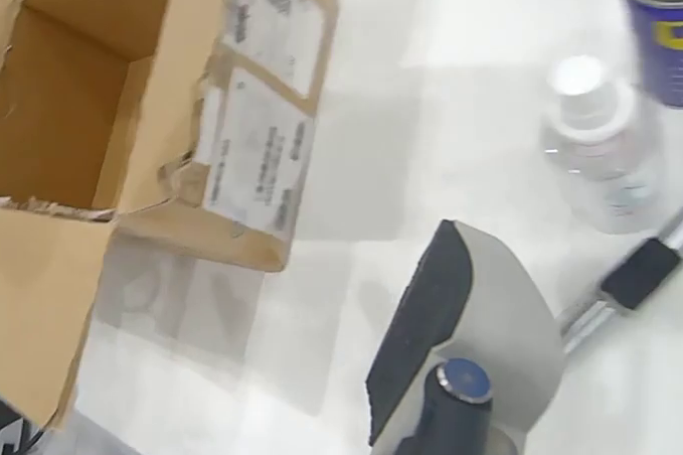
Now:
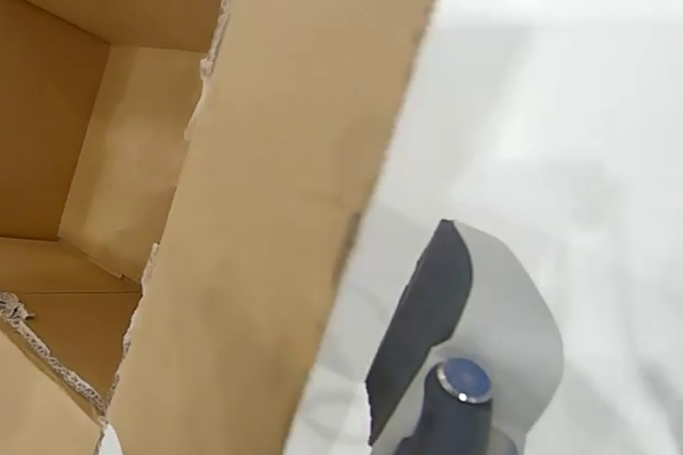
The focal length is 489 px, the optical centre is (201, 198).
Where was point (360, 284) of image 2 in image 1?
[322, 166]
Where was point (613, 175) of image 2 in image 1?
[488, 19]
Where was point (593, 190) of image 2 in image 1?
[477, 34]
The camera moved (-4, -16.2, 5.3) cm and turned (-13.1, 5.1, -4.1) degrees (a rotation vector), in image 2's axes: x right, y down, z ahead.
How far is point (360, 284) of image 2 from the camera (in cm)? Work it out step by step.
Match in image 1: (322, 166)
Lens distortion: small
Without the rotation = (322, 166) rotated by (13.1, -5.1, 4.1) degrees = (287, 59)
Shift in y = 59 - 284 = -225 px
Pixels from centre = 59 - 198 = -139 px
Depth = (focal length * move down - pixels from centre * move ahead) / shift = (489 * (-16.2) - (-139) * 5.3) / (-225) = (-7921.8 - (-736.7)) / (-225) = -7185.1 / (-225) = 31.9 cm
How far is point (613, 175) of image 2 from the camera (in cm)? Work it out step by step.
Match in image 1: (488, 19)
Lens distortion: too large to triangulate
Depth ~ 24.0 cm
